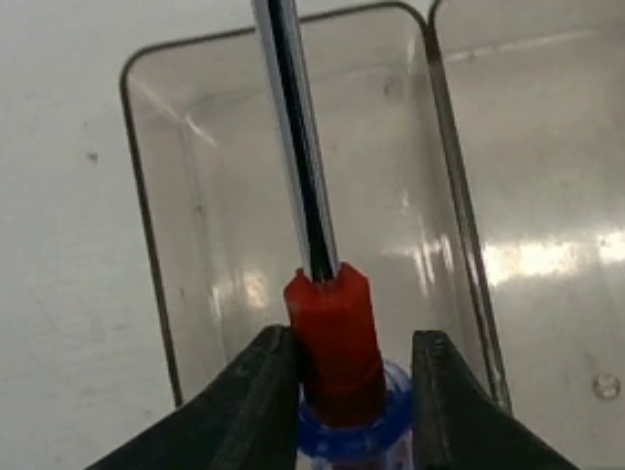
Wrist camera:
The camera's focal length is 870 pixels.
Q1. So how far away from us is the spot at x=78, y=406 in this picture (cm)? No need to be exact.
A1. Roughly 25 cm.

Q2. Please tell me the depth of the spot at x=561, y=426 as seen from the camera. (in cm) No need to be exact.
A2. Roughly 24 cm.

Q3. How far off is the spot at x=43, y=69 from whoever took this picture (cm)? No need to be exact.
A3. Roughly 26 cm.

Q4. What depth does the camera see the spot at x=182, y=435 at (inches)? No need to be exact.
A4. Roughly 4 in.

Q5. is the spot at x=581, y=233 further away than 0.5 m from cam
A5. No.

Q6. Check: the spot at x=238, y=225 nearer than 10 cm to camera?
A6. No.

